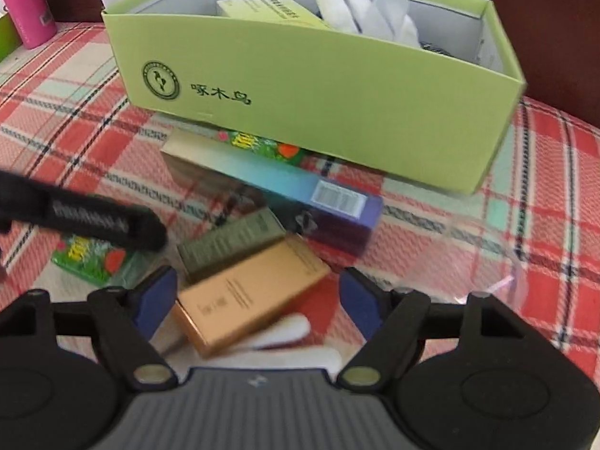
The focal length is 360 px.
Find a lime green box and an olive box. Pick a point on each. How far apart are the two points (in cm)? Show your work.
Lime green box: pixel (327, 106), depth ≈ 20.3 cm
Olive box: pixel (231, 241), depth ≈ 20.1 cm
Offset across the image ≈ 9.6 cm
Depth offset = 20.3 − 20.1 = 0.2 cm
Straight-line distance = √(offset across the image² + depth offset²) = √(9.6² + 0.2²) = 9.6 cm
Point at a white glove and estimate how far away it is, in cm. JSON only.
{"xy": [365, 7], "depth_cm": 23.8}
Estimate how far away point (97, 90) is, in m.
0.345
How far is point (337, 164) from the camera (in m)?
0.251
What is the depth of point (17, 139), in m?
0.324
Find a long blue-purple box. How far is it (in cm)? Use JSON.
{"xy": [284, 182], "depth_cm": 20.5}
